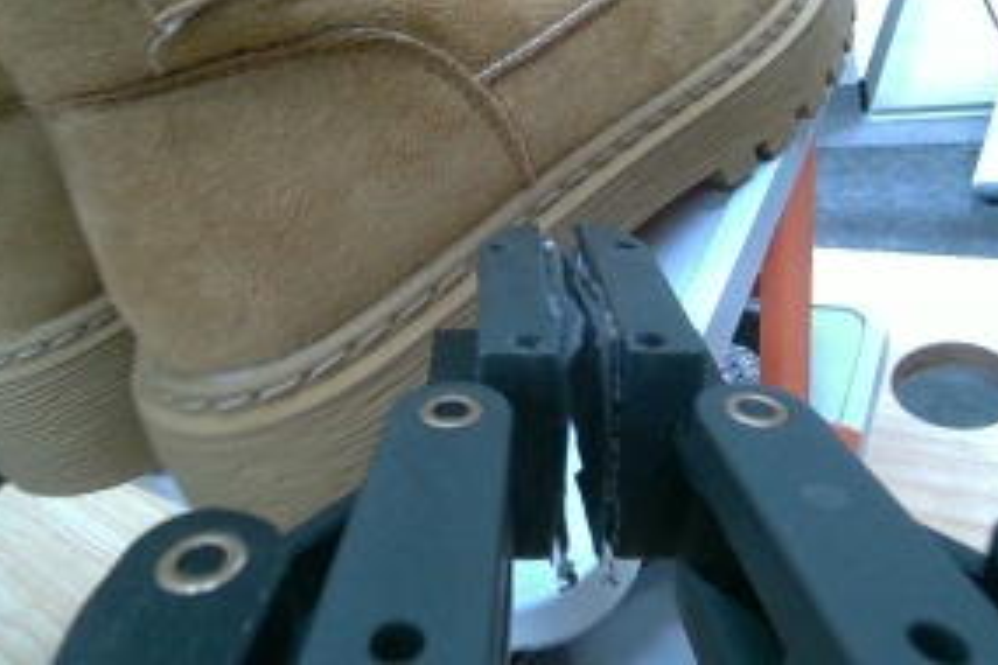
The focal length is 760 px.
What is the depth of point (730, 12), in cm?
17.9
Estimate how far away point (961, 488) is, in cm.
29.2
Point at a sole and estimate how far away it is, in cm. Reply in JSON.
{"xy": [264, 432], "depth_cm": 13.8}
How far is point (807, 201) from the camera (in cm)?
22.6
